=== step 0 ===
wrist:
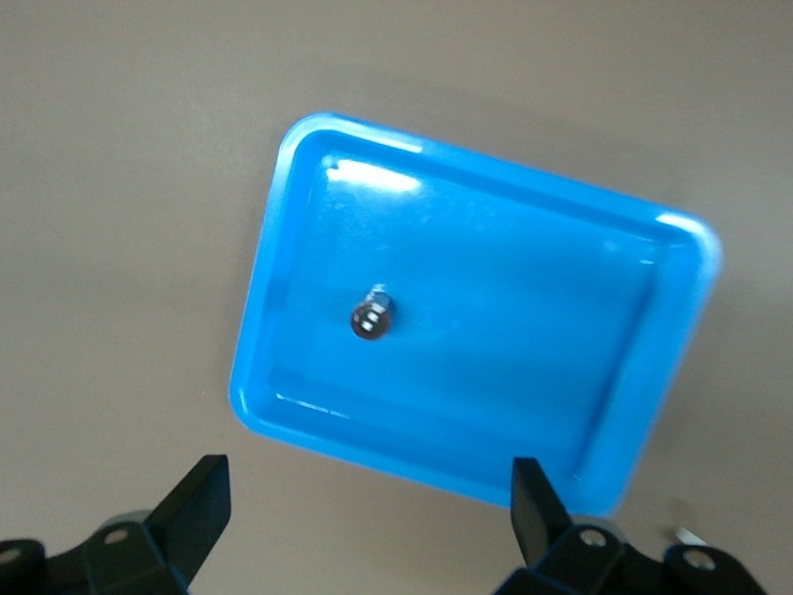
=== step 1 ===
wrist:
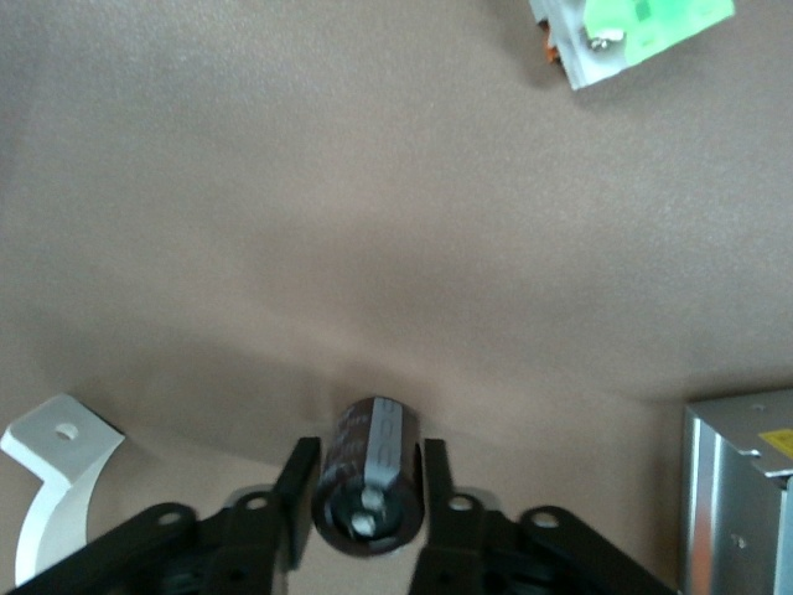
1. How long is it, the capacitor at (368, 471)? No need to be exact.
5 centimetres
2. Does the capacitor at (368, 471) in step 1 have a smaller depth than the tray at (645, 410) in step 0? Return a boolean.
true
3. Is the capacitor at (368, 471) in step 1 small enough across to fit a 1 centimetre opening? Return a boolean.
false
